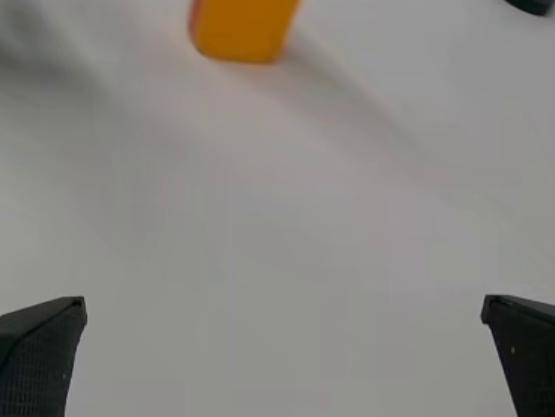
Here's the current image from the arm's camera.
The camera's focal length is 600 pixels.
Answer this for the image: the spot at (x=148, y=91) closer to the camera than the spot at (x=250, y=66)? yes
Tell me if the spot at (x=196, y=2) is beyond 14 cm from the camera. yes
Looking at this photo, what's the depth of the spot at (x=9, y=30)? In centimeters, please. about 31.3 cm
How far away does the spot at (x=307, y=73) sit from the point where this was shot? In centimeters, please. about 38.8 cm
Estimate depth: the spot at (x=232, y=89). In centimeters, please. about 34.6 cm
